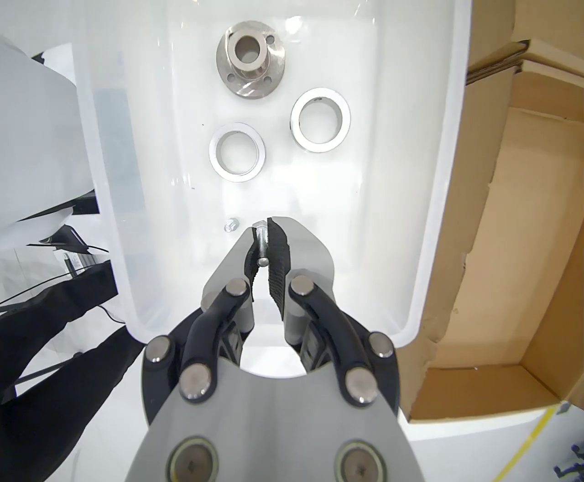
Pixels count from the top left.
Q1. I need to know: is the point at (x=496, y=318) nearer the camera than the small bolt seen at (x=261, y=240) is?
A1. No.

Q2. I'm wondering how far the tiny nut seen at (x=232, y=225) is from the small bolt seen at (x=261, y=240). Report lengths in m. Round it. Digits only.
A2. 0.10

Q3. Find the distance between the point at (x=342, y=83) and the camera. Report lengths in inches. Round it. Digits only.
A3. 7

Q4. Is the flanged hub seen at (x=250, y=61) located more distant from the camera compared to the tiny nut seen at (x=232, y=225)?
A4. No.

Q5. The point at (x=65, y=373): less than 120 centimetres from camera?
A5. Yes.

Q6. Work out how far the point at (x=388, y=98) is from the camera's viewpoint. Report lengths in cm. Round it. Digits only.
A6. 19

